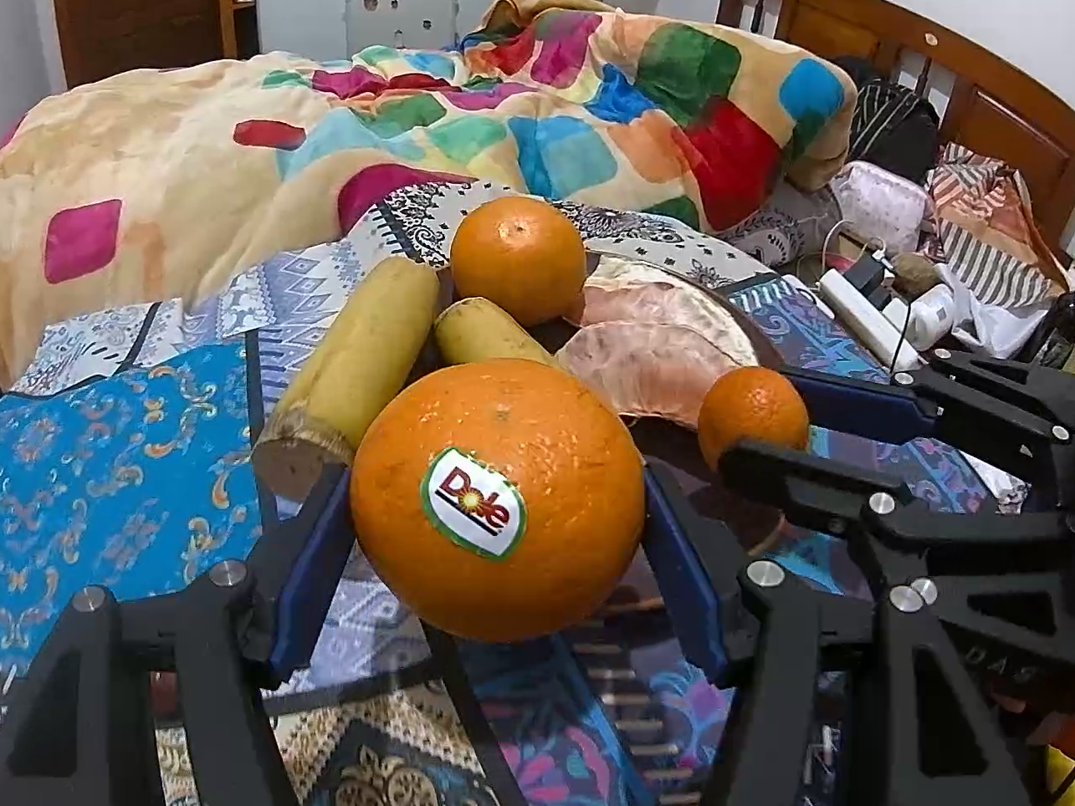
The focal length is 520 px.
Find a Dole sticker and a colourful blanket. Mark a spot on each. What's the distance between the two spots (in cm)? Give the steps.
Dole sticker: pixel (498, 499), depth ~ 8.6 cm
Colourful blanket: pixel (414, 135), depth ~ 53.2 cm
Gap across the image ~ 26.9 cm
Depth gap = 53.2 - 8.6 = 44.6 cm
Total distance = sqrt(gap across the image**2 + depth gap**2) = sqrt(26.9**2 + 44.6**2) = 52.1 cm
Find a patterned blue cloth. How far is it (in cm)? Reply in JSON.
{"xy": [96, 470], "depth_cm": 17.3}
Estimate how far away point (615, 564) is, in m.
0.09
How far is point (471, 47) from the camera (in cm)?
97.8
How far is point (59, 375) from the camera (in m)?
0.26
